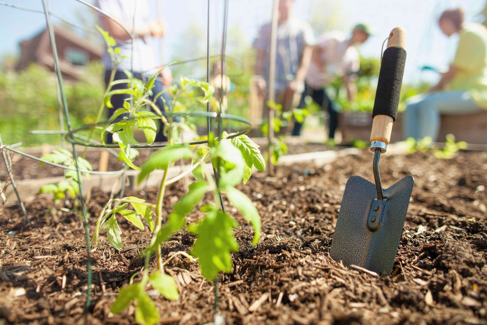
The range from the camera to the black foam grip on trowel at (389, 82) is 14.2 in.
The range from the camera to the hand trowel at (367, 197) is 15.0 in.
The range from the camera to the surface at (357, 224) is 14.6 in.
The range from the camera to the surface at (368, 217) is 14.5 in.
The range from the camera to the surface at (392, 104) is 14.2 in.
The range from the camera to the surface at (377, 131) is 14.4 in.
